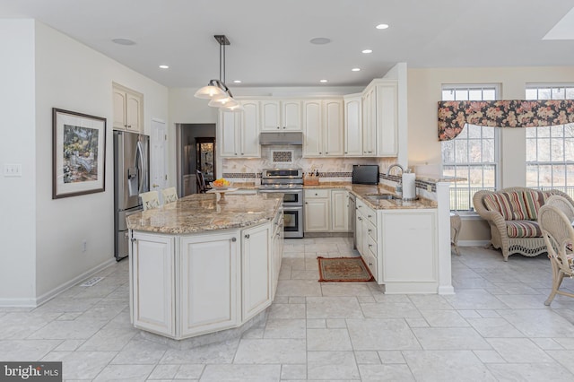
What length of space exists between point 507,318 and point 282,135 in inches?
168

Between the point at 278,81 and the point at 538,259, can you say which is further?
the point at 278,81

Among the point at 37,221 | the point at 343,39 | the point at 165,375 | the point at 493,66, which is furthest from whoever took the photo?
the point at 493,66

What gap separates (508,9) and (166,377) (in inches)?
183

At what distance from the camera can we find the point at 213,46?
4.20 meters

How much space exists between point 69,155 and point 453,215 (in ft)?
15.4

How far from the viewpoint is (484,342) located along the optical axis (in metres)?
2.45

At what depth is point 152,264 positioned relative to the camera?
2.37 metres

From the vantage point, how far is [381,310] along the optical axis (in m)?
3.04

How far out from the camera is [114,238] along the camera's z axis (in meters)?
4.70

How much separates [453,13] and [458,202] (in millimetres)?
3113

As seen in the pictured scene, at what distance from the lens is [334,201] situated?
6094mm

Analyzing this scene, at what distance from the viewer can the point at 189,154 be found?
8805 millimetres

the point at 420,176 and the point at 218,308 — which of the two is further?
the point at 420,176

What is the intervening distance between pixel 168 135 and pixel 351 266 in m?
4.09

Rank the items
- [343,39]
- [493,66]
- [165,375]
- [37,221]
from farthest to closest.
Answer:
[493,66] → [343,39] → [37,221] → [165,375]

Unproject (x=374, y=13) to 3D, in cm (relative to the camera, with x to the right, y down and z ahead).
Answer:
(81, -165, 330)

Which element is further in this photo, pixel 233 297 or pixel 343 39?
pixel 343 39

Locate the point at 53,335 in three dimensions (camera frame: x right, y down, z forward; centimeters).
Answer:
(-173, 107, 263)

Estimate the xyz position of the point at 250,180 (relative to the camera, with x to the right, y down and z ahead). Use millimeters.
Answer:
(-677, -192, 6613)

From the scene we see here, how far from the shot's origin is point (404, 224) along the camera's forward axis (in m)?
3.40

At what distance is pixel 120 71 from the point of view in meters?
4.84

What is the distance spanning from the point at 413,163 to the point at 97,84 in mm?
4444
